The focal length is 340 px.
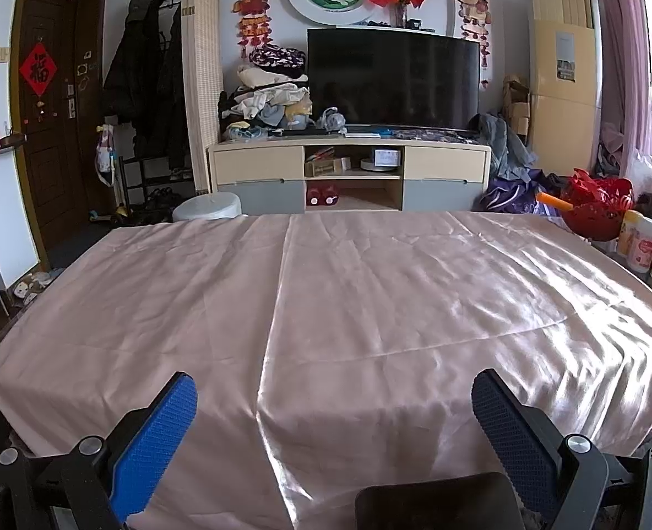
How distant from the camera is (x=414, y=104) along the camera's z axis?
1.865 meters

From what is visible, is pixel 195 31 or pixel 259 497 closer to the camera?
pixel 259 497

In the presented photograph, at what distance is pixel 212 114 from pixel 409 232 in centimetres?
150.4

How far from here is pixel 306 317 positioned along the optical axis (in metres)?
0.377

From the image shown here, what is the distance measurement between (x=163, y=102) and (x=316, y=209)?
3.872ft

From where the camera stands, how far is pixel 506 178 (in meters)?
1.681

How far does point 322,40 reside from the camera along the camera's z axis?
1.695 meters

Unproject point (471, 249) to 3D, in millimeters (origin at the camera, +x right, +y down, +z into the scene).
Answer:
(246, -27, 539)

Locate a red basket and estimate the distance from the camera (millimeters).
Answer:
(595, 205), 539 millimeters

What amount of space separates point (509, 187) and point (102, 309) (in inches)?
74.81

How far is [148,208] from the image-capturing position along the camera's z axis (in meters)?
1.972

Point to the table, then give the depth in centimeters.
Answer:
[336, 298], 41.2 centimeters

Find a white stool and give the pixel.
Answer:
(207, 210)

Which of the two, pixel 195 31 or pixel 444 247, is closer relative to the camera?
pixel 444 247

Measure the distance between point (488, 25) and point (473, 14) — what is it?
5.15 inches

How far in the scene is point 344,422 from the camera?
0.261 meters

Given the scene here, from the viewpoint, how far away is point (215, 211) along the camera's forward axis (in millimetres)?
1345

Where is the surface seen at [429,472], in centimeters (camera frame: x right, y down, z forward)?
(11.1, 22.5, 30.7)

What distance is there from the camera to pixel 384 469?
0.298m

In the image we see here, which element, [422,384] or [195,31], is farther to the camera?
[195,31]

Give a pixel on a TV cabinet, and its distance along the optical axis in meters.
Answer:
[347, 172], 1.764 meters
